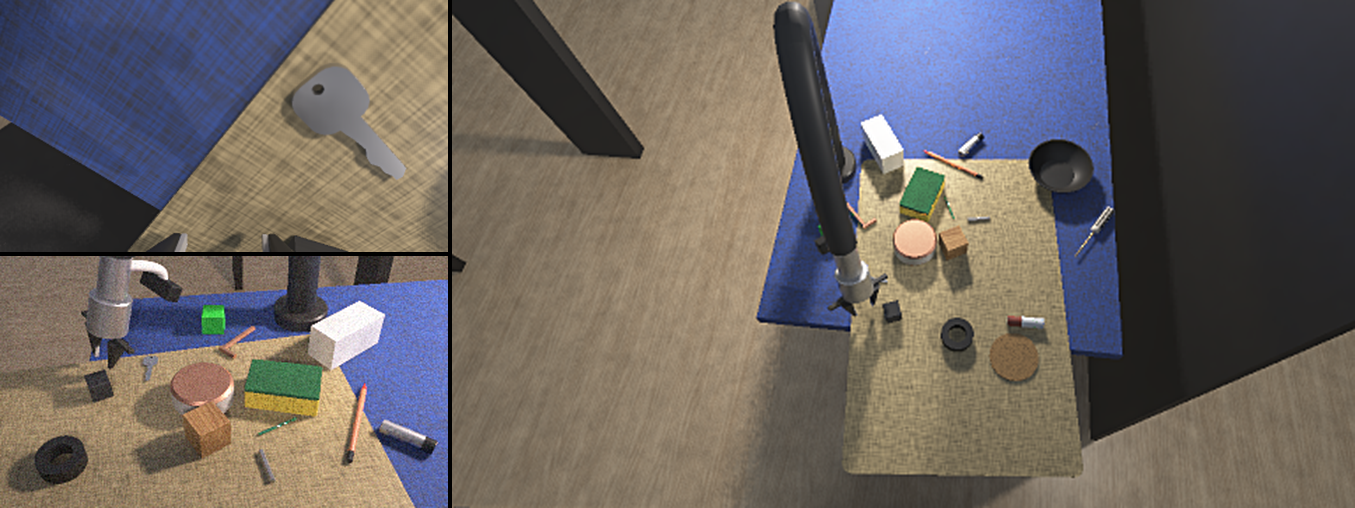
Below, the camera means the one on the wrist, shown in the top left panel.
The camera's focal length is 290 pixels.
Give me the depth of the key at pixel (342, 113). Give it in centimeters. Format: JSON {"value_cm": 9}
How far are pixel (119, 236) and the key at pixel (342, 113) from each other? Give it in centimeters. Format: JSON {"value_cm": 47}
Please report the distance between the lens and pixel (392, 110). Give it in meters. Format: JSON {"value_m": 0.09}
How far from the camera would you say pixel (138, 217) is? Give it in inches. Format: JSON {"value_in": 20}
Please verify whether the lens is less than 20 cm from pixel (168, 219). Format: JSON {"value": true}
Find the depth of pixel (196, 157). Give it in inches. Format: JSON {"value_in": 5}
